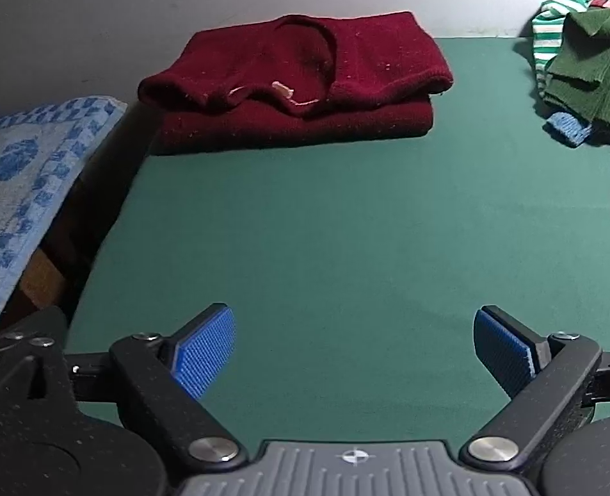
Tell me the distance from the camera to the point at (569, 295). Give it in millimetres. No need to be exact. 305
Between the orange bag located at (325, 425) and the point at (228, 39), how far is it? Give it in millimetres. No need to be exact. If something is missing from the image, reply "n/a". n/a
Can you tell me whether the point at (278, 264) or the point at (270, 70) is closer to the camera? point at (278, 264)
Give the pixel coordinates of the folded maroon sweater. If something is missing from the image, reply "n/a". (297, 84)
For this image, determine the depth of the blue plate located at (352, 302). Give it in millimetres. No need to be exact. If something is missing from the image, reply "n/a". n/a
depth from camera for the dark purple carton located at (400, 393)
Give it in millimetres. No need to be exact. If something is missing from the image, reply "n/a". n/a
